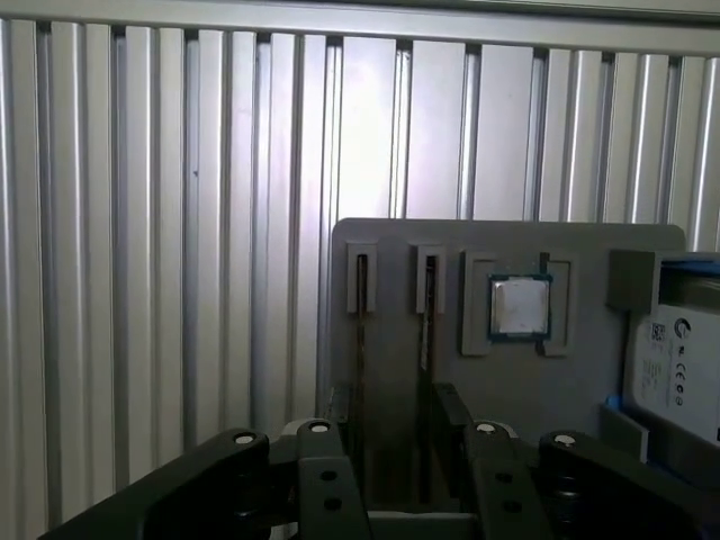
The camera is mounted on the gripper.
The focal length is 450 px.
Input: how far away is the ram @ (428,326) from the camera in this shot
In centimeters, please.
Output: 24.7
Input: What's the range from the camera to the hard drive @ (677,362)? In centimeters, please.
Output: 21.6
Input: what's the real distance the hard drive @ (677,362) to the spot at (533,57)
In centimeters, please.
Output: 18.1
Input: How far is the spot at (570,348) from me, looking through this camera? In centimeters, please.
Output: 24.9
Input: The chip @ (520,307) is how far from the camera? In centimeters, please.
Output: 24.3
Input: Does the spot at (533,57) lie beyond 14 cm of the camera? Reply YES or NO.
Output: YES.
